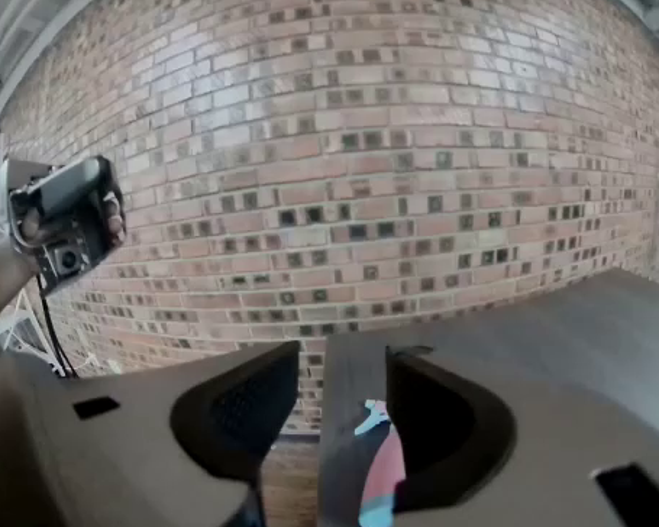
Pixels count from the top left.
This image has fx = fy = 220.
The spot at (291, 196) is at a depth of 22.3 inches.
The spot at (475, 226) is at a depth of 22.0 inches.
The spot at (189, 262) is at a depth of 25.9 inches.
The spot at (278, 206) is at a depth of 22.8 inches.
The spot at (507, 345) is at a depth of 15.7 inches.
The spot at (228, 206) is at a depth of 23.1 inches.
